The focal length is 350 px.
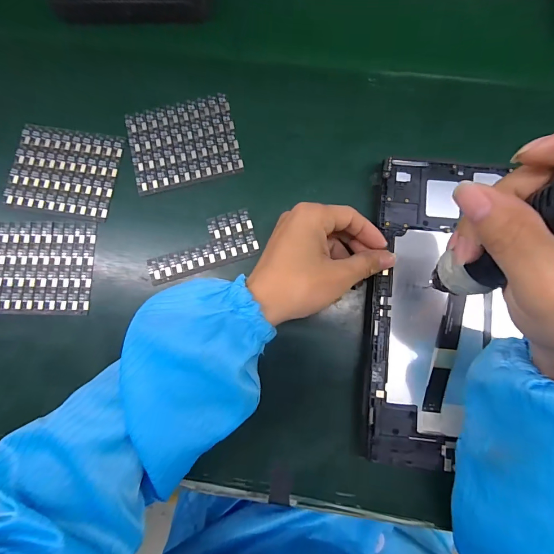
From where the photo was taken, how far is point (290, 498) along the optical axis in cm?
28.6

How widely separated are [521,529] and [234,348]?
0.626ft

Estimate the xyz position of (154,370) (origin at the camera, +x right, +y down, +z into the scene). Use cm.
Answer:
(-7.4, 5.6, 21.5)

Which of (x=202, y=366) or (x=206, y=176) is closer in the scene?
(x=202, y=366)

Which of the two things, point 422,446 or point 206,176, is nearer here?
point 422,446

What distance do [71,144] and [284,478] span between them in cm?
35.6

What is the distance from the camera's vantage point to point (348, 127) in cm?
33.7

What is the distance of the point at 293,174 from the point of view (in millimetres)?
328

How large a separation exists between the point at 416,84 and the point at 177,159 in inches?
9.40

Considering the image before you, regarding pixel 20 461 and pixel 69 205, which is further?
pixel 69 205

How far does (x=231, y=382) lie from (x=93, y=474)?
10.2cm

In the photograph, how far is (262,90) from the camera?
336 mm

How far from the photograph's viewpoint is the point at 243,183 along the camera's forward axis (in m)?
0.32

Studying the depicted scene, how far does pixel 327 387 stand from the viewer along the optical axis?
0.31 m

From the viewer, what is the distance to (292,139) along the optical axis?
1.094ft

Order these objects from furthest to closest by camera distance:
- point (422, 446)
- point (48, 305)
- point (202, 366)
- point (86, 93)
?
1. point (86, 93)
2. point (48, 305)
3. point (422, 446)
4. point (202, 366)

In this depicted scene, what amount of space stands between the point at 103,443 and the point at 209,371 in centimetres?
8.1

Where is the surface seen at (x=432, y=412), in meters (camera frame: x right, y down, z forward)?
(0.120, 0.103, 0.267)

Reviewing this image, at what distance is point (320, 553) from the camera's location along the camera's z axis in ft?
1.03

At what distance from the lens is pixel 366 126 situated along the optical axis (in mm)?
338

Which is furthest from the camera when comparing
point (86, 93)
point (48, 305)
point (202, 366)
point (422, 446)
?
point (86, 93)

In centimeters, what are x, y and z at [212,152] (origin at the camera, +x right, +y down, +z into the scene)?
(-6.0, -11.8, 32.6)

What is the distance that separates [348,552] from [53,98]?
736 millimetres
